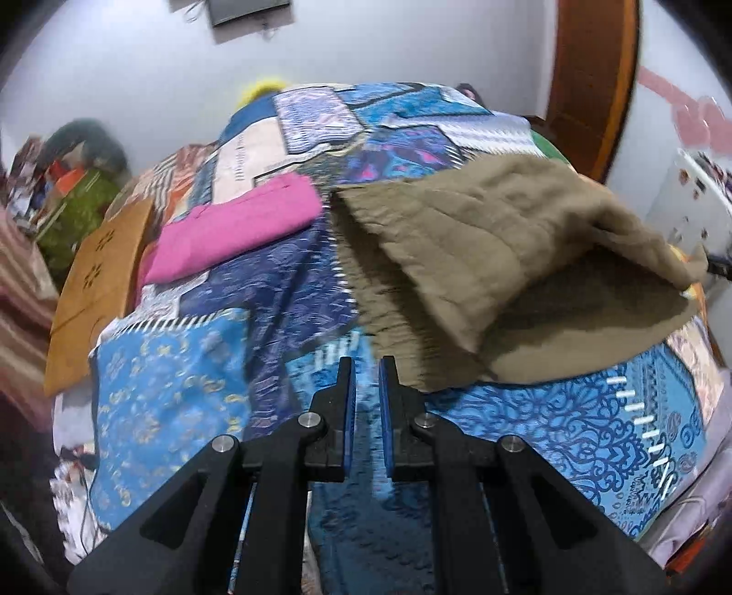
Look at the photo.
distance from camera to pixel (426, 326)? Answer: approximately 6.2 inches
Find out if pixel (478, 384) is farther than 2.4 inches from the camera
Yes or no? Answer: yes
Looking at this photo, what's the depth of pixel (406, 240)? Answer: approximately 6.0 inches
Pixel (424, 247) vs pixel (500, 79): is the first one farther from the camera? Yes or no? Answer: no
Can you tell how much farther the camera is from pixel (241, 116) than from pixel (366, 459)? Answer: approximately 19.7 inches
